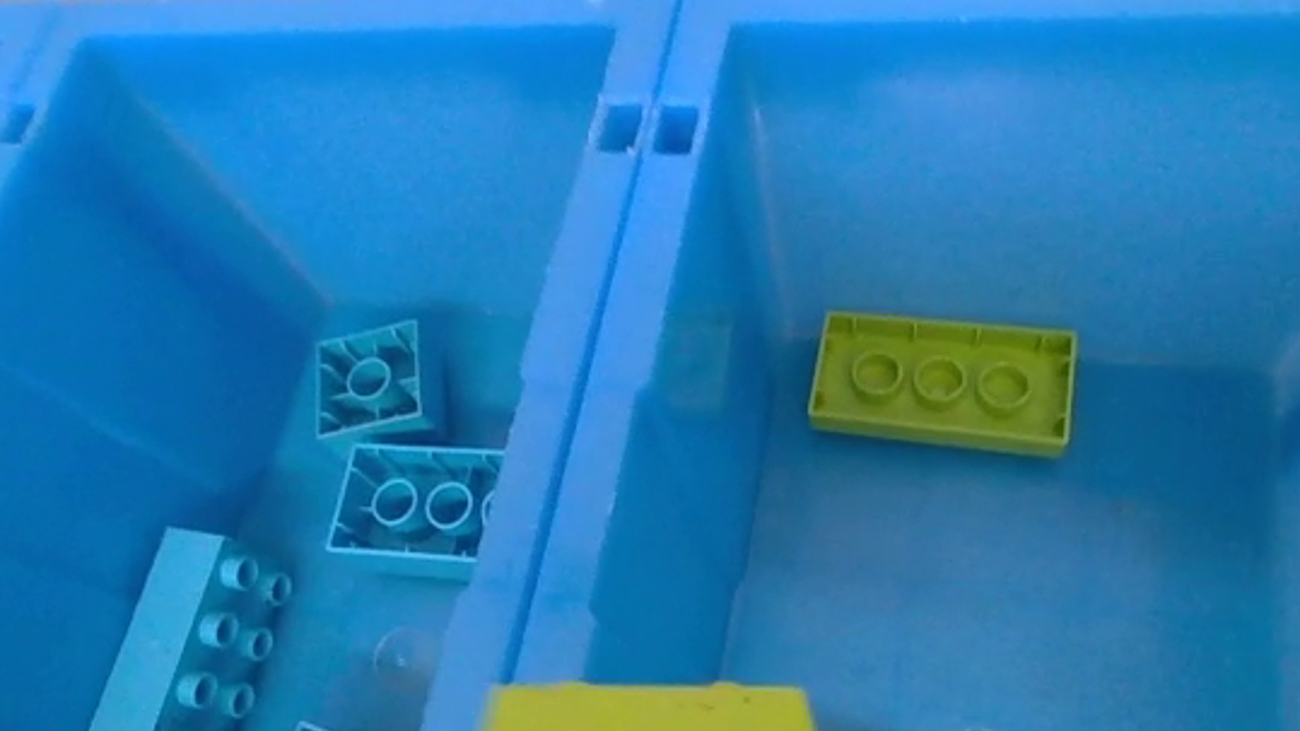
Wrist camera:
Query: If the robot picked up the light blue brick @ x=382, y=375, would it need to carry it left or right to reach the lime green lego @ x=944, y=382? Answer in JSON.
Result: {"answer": "right"}
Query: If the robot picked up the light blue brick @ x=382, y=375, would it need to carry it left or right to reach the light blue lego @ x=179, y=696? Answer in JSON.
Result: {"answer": "left"}
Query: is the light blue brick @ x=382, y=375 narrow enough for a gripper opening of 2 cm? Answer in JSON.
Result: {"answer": false}
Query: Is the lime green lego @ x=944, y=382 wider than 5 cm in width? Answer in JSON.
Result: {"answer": false}
